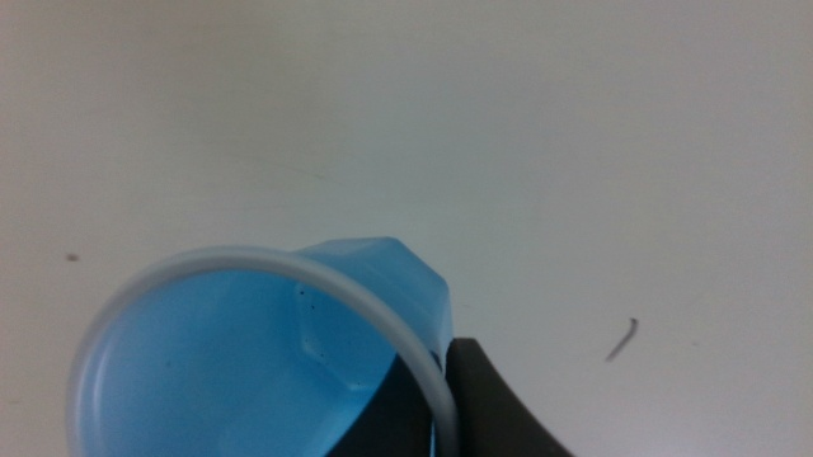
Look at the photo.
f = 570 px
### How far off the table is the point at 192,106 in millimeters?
0 mm

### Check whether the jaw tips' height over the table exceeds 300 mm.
no

